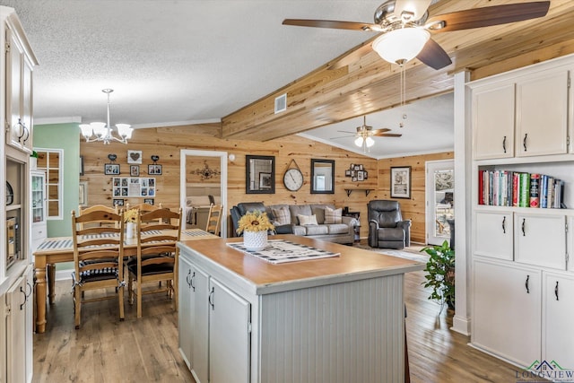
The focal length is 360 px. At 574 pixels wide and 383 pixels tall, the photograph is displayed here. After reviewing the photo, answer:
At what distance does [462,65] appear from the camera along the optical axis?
295cm

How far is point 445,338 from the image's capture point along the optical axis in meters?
3.12

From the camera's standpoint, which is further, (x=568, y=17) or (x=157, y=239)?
(x=157, y=239)

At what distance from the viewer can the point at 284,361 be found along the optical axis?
1.63 meters

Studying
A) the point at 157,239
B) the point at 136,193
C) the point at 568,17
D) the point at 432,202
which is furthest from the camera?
the point at 432,202

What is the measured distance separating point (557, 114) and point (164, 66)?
10.4 ft

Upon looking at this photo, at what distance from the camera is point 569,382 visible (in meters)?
2.33

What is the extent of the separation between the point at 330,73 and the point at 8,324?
131 inches

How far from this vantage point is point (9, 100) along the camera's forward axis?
167 cm

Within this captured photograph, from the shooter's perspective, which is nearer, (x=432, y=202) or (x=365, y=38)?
(x=365, y=38)

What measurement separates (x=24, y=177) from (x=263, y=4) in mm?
1837

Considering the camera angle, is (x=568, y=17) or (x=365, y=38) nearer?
(x=568, y=17)

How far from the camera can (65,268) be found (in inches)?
207

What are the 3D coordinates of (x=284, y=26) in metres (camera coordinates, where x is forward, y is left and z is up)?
(2.77, 0.02, 1.26)

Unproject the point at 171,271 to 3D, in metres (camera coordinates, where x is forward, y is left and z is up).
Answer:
(3.76, 1.20, -0.83)

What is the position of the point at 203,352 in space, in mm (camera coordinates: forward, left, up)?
(2213, 514, -990)

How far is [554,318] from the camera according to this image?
2.43 m

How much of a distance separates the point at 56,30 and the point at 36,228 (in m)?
3.38

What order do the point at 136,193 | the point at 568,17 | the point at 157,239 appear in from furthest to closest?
the point at 136,193 > the point at 157,239 > the point at 568,17

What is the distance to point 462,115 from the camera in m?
3.11

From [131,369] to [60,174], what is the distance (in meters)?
3.75

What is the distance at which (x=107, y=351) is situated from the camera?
2.89 m

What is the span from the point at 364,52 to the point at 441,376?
2234 mm
